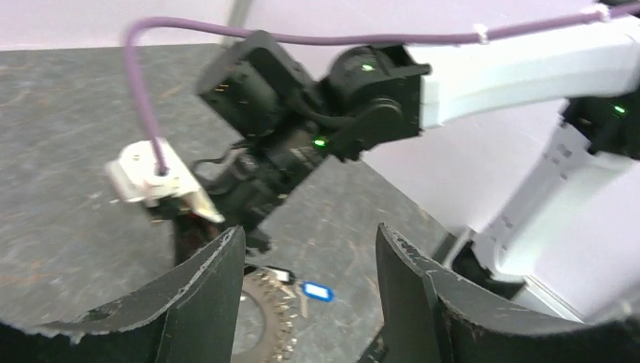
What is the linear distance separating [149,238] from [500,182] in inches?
25.20

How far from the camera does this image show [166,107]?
0.71m

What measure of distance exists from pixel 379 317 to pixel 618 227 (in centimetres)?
47.7

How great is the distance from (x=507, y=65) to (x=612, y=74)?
9.0cm

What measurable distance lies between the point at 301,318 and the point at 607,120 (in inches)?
15.17

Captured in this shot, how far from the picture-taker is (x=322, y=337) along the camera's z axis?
0.49 m

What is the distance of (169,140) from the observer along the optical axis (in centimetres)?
64.3

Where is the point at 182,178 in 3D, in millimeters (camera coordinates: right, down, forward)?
(-92, -2, 270)

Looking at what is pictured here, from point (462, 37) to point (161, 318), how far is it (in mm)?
327

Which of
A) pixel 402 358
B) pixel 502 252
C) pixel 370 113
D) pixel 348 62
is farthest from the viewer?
pixel 502 252

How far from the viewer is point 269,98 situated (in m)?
0.31

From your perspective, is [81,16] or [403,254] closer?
[403,254]

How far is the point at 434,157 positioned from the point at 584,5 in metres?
0.36

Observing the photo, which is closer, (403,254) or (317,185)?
(403,254)

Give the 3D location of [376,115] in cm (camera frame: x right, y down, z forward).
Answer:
(4.2, -4.9, 30.3)

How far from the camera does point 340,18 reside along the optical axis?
86.6cm

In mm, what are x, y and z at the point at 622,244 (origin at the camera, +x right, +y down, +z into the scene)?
(533, 111, 709)

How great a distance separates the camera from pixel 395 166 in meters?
0.90

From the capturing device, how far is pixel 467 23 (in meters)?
0.74

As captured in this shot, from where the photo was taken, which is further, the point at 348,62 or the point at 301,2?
the point at 301,2

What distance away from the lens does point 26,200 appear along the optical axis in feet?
1.49

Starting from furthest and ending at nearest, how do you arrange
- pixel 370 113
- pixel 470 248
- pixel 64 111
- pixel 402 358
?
1. pixel 64 111
2. pixel 470 248
3. pixel 370 113
4. pixel 402 358

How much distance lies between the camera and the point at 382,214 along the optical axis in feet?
2.47
